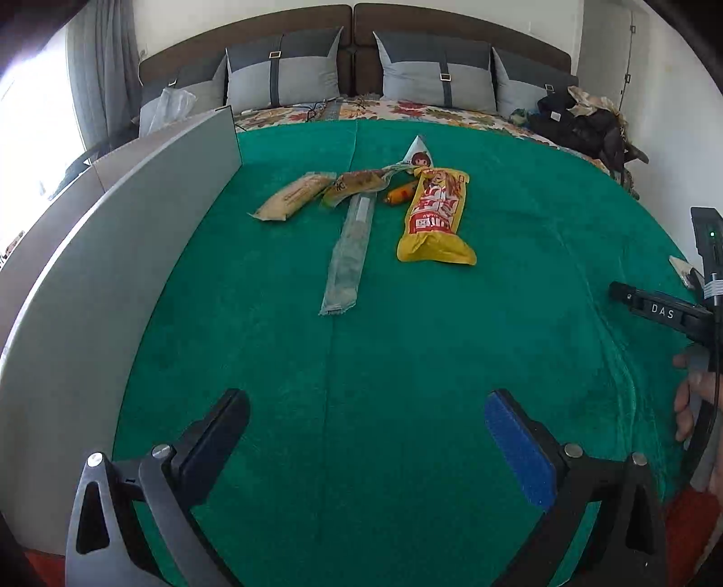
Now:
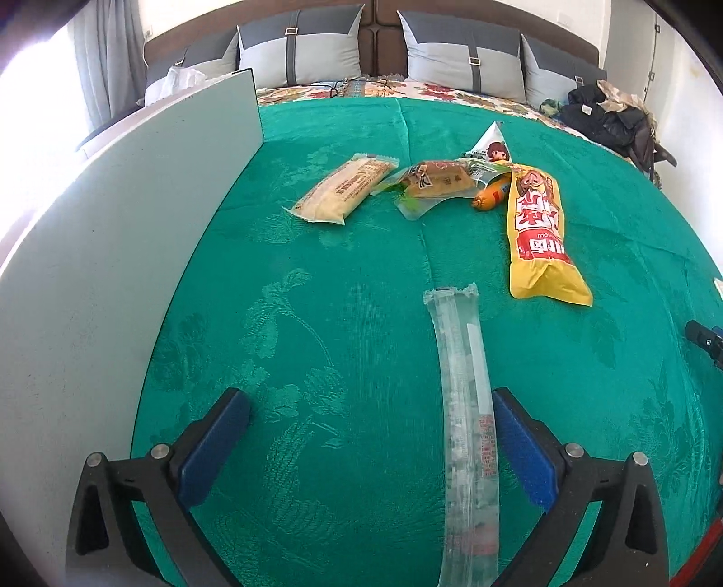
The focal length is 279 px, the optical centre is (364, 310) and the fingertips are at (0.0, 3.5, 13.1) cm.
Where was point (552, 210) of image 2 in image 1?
[450, 198]
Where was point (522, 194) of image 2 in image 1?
[426, 189]
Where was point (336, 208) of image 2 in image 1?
[281, 210]
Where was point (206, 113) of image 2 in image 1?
[195, 147]
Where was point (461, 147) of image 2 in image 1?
[396, 159]
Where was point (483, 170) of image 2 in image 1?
[395, 173]
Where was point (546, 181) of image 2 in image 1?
[453, 178]
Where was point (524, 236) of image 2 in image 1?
[413, 218]
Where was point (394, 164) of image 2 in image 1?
[332, 177]
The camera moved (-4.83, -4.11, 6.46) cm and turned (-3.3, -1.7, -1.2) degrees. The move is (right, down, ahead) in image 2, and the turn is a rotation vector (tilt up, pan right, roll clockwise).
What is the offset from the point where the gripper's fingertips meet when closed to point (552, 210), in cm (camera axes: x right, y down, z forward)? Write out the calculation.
Match in image 1: (450, 198)
Lens distortion: too large to triangulate
Depth by eye ≈ 15.4 cm
Right of the camera ≈ 13.2 cm
Down from the camera ≈ -7.0 cm
From the fingertips = (right, down, depth) − fingertips = (13.2, -7.0, 15.4) − (0.0, 3.5, 13.1) = (13.2, -10.5, 2.3) cm
Is that point where the fingertips would close? no
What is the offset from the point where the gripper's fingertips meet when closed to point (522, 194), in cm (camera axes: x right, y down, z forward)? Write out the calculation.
Match in image 1: (426, 189)
Lens distortion: too large to triangulate
Depth by eye ≈ 16.6 cm
Right of the camera ≈ 11.4 cm
Down from the camera ≈ -8.4 cm
From the fingertips = (right, down, depth) − fingertips = (11.4, -8.4, 16.6) − (0.0, 3.5, 13.1) = (11.4, -11.9, 3.5) cm
Is that point where the fingertips would close? no
